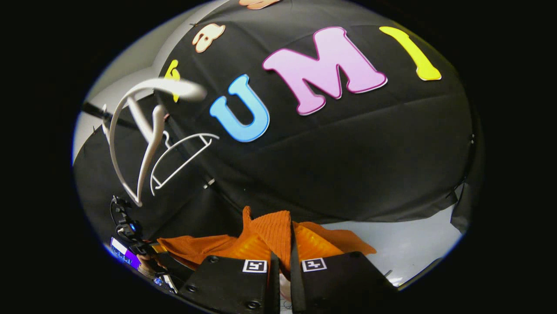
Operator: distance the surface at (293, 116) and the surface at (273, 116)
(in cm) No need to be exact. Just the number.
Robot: 8
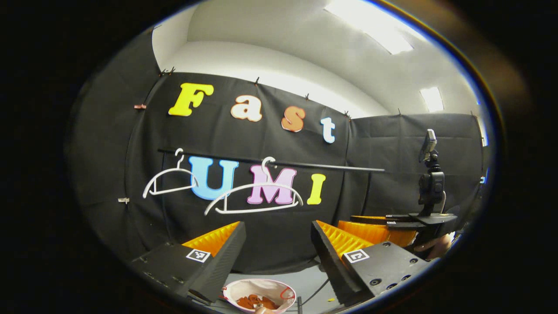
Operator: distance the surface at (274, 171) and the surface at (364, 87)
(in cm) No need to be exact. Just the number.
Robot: 257
